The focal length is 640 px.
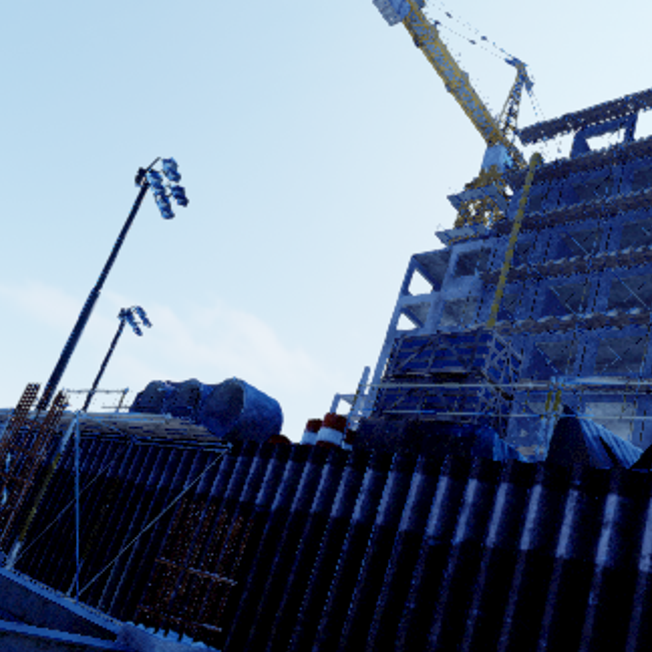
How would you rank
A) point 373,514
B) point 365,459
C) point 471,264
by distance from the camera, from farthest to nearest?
point 471,264 → point 365,459 → point 373,514

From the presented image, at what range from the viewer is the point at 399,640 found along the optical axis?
8.28 meters

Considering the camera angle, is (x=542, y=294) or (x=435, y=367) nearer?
(x=435, y=367)

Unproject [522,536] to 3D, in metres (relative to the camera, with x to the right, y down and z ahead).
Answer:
(2.56, 2.75, 7.93)

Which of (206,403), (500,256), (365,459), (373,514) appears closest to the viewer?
(373,514)

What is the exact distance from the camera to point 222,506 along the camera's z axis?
12.4 meters

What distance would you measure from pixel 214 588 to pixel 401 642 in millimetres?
4175

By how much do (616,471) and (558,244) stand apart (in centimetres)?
3697

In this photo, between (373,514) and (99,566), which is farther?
(99,566)

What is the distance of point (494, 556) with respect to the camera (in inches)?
317

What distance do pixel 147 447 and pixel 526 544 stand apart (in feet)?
34.1

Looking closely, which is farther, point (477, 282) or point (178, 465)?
point (477, 282)

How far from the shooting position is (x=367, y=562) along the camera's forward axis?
9342 millimetres

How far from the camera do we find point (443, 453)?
10.8 m

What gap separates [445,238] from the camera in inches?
2615

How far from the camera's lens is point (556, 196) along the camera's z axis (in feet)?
145

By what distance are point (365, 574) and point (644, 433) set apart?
2719cm

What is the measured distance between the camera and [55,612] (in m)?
6.53

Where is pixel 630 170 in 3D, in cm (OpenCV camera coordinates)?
(1925, -952, 4101)

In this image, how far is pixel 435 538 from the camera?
880 cm

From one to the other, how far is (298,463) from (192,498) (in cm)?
312

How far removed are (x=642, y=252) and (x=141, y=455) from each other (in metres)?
30.8

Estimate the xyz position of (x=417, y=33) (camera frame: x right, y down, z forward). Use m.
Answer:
(8.64, -26.11, 62.80)
